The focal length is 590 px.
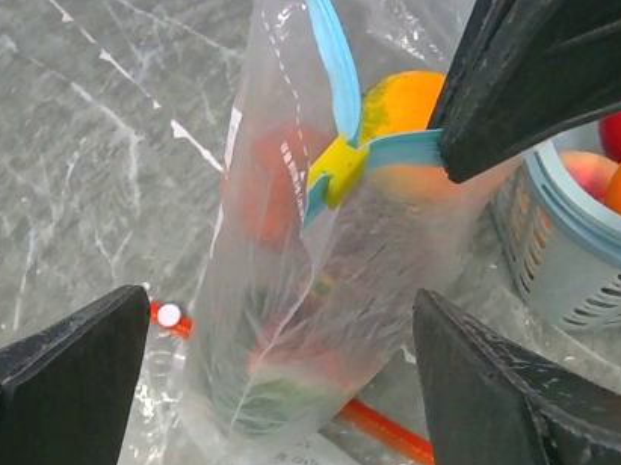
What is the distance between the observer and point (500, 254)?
0.404m

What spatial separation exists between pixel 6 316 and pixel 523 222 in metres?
0.363

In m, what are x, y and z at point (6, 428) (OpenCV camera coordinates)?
(-0.043, 0.028, 0.082)

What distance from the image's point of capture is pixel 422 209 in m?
0.165

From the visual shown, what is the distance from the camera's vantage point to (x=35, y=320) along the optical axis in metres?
0.425

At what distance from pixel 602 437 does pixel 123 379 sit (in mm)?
101

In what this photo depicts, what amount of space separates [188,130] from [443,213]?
0.351m

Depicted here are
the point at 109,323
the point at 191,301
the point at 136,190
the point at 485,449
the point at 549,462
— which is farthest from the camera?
the point at 136,190

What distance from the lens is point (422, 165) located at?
0.150 meters

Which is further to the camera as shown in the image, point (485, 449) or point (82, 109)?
point (82, 109)

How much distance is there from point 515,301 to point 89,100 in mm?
386

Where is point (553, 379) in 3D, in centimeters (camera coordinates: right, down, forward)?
(3.8, 2.3, 9.4)

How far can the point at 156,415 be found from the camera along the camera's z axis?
38.4 centimetres

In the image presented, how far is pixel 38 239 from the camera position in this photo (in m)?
0.456

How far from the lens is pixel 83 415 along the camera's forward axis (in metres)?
0.110

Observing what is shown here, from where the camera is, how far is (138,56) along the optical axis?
0.529 m

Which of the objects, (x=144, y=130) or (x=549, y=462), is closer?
(x=549, y=462)

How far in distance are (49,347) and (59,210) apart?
0.395m

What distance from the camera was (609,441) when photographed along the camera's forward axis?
6.4 centimetres

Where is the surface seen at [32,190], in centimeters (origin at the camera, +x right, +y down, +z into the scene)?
(-22.7, -3.4, 47.8)

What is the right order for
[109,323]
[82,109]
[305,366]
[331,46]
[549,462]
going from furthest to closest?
1. [82,109]
2. [305,366]
3. [331,46]
4. [109,323]
5. [549,462]

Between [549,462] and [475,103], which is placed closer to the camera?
[549,462]

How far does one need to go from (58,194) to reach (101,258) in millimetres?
76
